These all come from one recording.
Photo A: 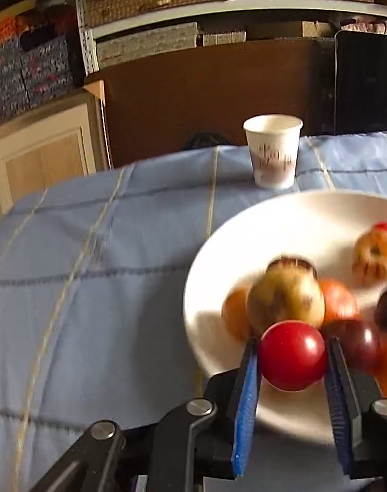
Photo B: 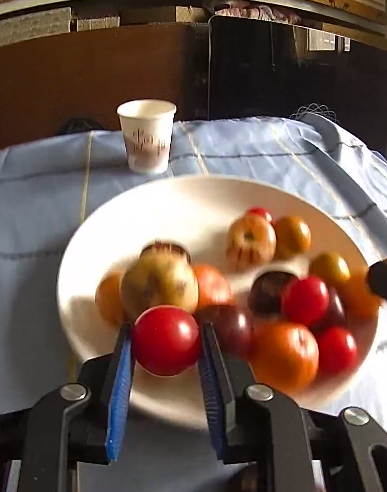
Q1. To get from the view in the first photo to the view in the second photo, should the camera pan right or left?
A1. right

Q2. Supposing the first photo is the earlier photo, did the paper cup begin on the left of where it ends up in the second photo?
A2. no

